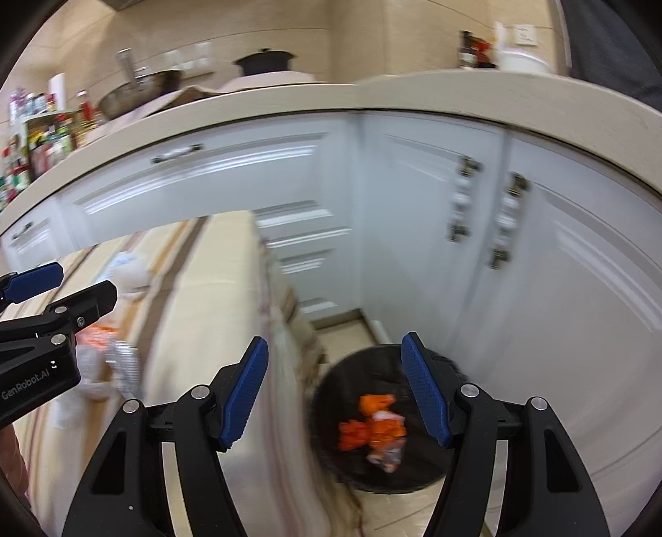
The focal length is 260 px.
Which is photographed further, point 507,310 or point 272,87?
point 272,87

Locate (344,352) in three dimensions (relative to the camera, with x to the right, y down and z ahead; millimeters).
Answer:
(45, 285, 845)

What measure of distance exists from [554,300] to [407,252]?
1.050 feet

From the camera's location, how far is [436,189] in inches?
14.28

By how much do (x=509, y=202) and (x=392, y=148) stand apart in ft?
0.99

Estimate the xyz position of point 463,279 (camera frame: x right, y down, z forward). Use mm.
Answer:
(199, 15, 350)

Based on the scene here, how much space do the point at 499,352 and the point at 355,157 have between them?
1.703 ft

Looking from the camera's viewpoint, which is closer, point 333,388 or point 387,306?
point 333,388

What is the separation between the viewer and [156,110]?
1.292 feet

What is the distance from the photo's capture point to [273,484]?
4.87 inches

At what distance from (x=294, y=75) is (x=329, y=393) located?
2.562 ft

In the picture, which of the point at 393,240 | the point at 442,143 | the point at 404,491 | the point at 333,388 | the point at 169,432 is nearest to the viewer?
the point at 169,432

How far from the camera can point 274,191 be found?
0.57 metres

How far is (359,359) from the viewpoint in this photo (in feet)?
1.41

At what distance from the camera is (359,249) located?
739mm

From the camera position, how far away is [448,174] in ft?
1.06

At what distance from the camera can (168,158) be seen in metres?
0.42

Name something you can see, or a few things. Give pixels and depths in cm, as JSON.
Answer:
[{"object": "black-lined bin", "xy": [343, 384], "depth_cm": 41.8}, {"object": "white cabinet doors", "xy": [414, 205], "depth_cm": 43.4}]
